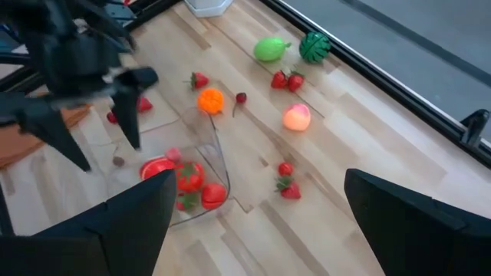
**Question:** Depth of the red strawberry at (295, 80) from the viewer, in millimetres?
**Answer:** 502mm

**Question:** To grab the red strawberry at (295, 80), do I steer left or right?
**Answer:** right

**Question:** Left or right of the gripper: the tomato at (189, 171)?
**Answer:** left

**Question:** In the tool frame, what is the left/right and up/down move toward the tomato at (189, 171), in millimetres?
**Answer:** left 103mm, down 146mm

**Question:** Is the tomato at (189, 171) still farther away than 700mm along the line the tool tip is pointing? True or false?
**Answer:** false

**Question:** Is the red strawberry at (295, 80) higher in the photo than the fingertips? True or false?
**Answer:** true

